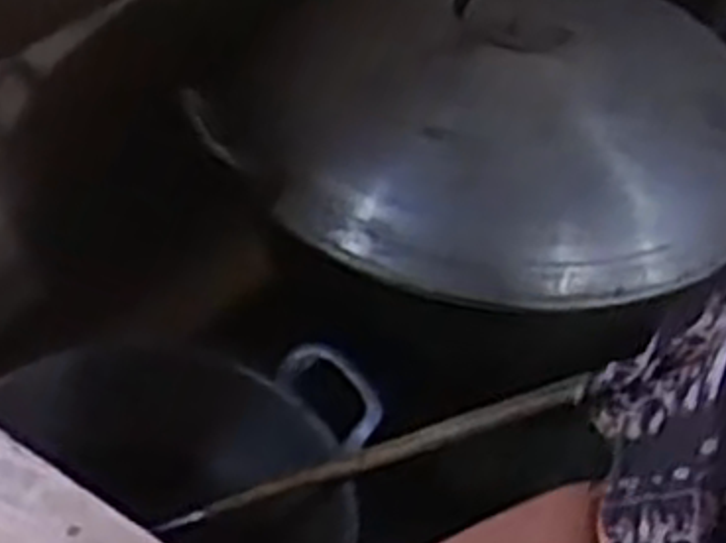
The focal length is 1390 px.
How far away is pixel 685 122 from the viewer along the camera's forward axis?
1080 mm

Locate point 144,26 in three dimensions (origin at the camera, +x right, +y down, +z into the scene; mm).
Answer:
(-186, -209, 1179)

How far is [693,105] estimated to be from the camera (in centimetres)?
109.7

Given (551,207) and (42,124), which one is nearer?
(551,207)

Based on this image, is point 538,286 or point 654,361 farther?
point 538,286

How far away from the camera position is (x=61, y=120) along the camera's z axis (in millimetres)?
1216

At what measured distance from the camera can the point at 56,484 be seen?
0.668 meters

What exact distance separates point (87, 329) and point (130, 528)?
698 mm

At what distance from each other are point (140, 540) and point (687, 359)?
32.1cm

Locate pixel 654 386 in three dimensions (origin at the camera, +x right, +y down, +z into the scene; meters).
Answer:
(0.090, 0.036, 0.428)

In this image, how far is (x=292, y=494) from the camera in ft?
3.274

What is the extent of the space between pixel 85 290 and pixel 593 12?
539mm

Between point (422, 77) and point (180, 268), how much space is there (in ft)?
1.283

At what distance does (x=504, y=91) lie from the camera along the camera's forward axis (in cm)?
104.9

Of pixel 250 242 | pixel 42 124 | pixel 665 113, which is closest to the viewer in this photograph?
pixel 665 113

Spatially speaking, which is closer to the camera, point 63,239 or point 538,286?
point 538,286

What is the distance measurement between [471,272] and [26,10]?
0.574 metres

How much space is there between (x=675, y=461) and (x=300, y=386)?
66.0 cm

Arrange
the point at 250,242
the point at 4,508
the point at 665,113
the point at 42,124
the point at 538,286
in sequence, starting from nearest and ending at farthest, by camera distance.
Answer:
the point at 4,508, the point at 538,286, the point at 665,113, the point at 42,124, the point at 250,242

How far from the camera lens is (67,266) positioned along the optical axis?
1.295 meters

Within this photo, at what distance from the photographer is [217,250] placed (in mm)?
1342

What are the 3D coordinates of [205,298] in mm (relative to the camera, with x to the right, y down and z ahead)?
(-155, 26, 1364)

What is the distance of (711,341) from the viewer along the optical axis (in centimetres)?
40.5
